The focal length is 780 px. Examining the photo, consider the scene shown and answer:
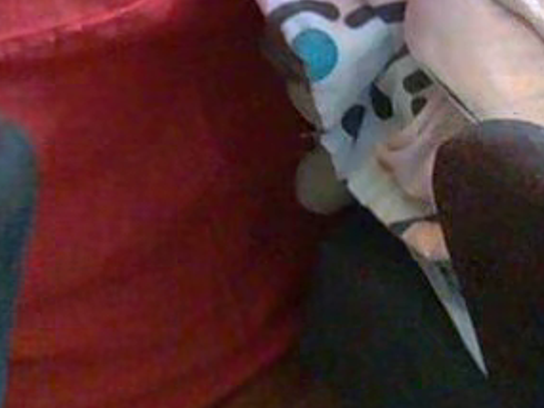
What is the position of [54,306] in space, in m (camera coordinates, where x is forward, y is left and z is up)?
(0.496, 0.143, -0.067)

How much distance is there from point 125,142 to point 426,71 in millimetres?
189

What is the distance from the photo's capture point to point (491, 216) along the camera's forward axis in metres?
0.094

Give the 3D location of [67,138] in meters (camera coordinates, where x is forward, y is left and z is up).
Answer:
(0.414, 0.114, 0.036)

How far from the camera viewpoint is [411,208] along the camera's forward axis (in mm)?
371

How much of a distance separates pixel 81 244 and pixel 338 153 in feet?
0.606

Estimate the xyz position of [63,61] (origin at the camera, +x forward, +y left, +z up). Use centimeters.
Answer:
(36.9, 10.5, 7.1)

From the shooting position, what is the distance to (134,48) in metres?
0.402

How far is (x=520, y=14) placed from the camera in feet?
1.065

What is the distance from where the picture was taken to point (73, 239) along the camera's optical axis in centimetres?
47.1

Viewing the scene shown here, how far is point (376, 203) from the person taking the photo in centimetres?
38.7

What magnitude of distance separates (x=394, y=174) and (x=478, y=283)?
27.9cm

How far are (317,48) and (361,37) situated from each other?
0.021m

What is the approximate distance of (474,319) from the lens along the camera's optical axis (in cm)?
10.0

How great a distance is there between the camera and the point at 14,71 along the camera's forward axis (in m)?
0.350

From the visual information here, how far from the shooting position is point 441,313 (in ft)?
1.502
